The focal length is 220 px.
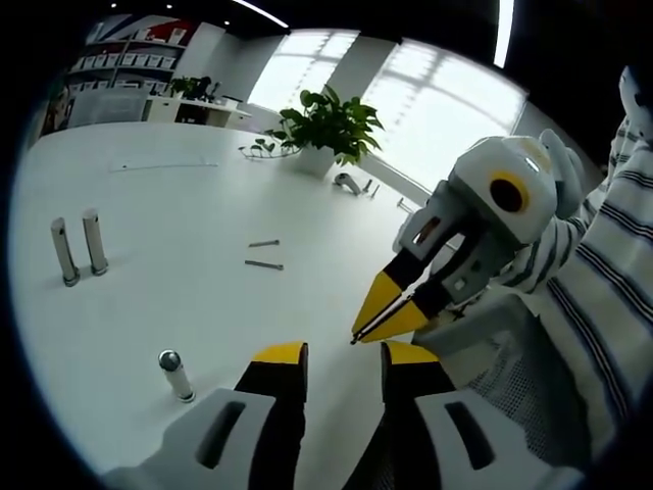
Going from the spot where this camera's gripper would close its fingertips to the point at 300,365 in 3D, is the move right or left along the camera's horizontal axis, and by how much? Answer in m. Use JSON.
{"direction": "left", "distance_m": 0.020}

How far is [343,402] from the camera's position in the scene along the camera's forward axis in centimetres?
16.2

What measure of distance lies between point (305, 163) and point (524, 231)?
0.775m

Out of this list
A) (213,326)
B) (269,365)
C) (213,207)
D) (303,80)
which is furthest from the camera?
(303,80)

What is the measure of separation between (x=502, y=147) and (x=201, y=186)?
44.8cm

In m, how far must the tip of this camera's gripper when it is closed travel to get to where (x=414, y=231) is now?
0.090

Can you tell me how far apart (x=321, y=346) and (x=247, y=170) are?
0.500m

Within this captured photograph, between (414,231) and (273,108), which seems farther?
(273,108)

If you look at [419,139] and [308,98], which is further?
[419,139]

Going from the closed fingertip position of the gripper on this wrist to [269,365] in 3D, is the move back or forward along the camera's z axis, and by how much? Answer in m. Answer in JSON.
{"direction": "back", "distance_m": 0.041}

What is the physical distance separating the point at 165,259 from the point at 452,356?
1.207 ft

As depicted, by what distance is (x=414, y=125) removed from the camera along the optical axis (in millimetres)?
2070

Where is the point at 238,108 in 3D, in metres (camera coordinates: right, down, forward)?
(-1.958, -2.697, 3.180)

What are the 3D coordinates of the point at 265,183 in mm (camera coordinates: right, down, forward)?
(-189, -168, 511)

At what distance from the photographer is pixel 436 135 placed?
1.997 metres

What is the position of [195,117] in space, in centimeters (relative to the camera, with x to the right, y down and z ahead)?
(-256.8, -232.8, 266.8)

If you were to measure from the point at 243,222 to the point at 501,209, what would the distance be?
336 mm

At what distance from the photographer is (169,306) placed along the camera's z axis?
0.150 m

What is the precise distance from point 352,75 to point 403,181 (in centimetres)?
164.2

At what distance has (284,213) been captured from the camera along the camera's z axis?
0.417m

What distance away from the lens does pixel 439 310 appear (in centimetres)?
13.0

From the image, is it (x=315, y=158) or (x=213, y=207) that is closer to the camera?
(x=213, y=207)

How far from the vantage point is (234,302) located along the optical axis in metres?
0.199

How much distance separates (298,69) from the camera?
2648mm

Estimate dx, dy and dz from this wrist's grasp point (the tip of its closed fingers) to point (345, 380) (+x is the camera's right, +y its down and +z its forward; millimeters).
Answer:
(2, 70, 70)

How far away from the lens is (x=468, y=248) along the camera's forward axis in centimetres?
13.8

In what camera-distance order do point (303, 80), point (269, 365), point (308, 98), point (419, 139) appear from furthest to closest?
1. point (303, 80)
2. point (419, 139)
3. point (308, 98)
4. point (269, 365)
